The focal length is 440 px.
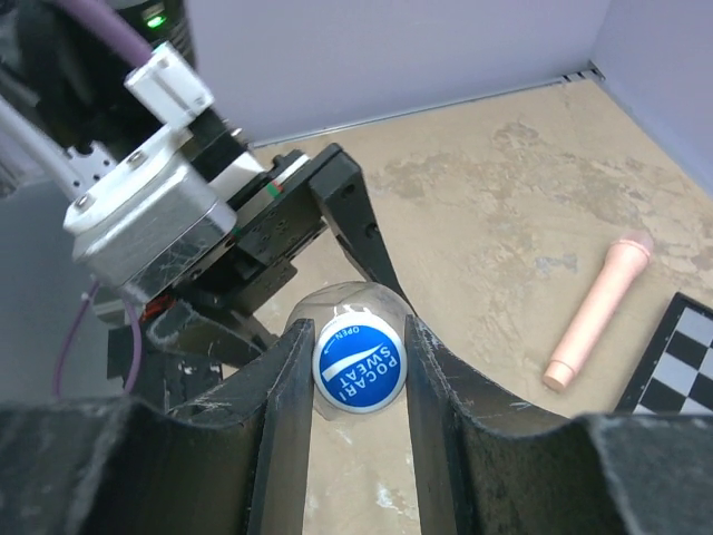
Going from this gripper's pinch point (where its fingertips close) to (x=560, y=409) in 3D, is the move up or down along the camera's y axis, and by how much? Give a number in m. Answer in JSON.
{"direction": "down", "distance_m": 0.126}

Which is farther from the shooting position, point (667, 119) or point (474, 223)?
point (667, 119)

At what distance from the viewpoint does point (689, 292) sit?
53.3cm

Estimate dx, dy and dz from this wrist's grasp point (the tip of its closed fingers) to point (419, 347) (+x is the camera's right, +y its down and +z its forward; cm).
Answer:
(1.5, 0.1, -3.6)

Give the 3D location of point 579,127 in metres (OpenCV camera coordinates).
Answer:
(0.351, -0.240, 0.711)

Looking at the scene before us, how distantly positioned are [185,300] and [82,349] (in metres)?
0.44

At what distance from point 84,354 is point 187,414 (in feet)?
1.78

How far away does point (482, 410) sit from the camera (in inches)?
2.92

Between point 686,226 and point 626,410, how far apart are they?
0.31 metres

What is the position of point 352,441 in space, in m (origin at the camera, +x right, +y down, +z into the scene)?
(-0.013, 0.174, 0.454)

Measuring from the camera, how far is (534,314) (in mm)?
526

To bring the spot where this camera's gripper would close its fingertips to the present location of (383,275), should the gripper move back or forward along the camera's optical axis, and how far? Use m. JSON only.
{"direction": "forward", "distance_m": 0.078}

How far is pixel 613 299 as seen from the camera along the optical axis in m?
0.50

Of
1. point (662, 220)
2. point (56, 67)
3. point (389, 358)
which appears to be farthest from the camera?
point (662, 220)

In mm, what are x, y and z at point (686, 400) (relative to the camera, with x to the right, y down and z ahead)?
(328, 129, 442)

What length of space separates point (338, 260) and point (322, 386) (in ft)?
1.50

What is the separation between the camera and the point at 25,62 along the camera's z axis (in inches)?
5.90

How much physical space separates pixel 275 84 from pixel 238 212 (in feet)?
1.93

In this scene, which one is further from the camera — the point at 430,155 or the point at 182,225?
the point at 430,155

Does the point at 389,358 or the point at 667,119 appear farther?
the point at 667,119

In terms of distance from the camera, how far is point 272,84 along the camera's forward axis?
0.69 meters

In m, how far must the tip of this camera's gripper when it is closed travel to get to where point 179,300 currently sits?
0.08

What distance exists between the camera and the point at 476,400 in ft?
0.26

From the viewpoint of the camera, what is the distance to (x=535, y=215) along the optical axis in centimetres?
61.1

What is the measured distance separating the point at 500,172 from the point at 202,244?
605 millimetres

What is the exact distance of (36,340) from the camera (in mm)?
529

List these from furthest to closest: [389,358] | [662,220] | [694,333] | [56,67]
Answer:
[662,220] > [694,333] > [56,67] > [389,358]
